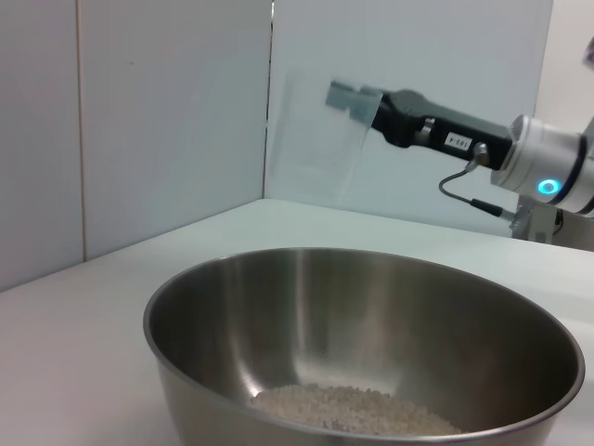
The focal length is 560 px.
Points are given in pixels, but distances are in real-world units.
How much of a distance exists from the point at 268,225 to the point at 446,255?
245 millimetres

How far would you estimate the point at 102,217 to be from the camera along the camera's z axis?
0.616 m

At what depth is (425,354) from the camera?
0.375 metres

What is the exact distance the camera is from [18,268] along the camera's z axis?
531 mm

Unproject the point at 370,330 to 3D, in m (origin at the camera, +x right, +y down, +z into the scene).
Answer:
(0.056, 0.073, 0.396)

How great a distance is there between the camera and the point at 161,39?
64.7cm

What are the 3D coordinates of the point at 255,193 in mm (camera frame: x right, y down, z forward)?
(-57, -52, 920)

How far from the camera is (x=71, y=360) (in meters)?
0.411

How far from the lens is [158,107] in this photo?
26.09 inches

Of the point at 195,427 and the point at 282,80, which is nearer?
the point at 195,427

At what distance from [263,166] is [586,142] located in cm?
53.5

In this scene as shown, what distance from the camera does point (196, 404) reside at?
9.04 inches

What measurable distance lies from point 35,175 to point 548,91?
2.291m

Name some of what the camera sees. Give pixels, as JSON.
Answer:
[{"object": "grain cup", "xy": [320, 139]}]

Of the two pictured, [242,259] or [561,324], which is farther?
[242,259]

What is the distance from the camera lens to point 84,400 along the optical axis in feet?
1.200

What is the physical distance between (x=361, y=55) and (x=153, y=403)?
0.623 meters

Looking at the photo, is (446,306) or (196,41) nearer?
(446,306)
